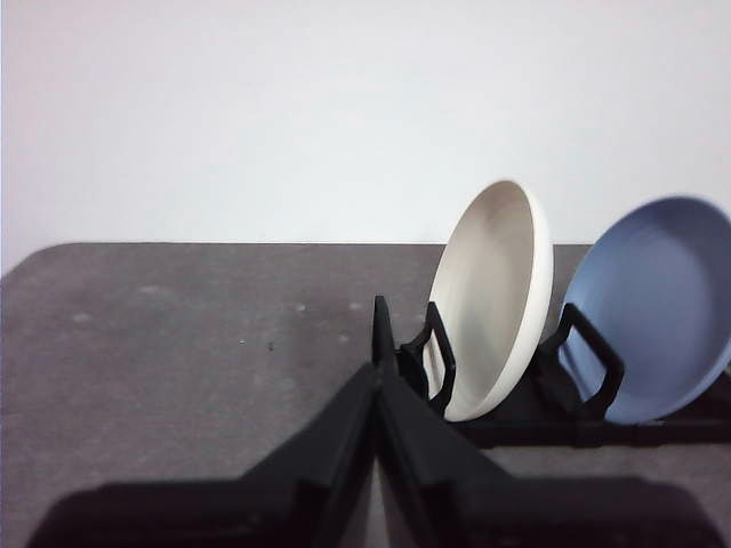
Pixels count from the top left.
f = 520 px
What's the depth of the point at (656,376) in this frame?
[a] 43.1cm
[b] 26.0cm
[a] 43.1cm
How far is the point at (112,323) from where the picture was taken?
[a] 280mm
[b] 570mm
[b] 570mm
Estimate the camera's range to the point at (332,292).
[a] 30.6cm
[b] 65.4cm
[b] 65.4cm
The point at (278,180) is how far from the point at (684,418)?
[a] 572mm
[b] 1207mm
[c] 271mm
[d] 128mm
[a] 572mm
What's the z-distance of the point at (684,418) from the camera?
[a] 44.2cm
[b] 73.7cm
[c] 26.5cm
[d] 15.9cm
[a] 44.2cm
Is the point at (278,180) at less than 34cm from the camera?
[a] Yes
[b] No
[b] No
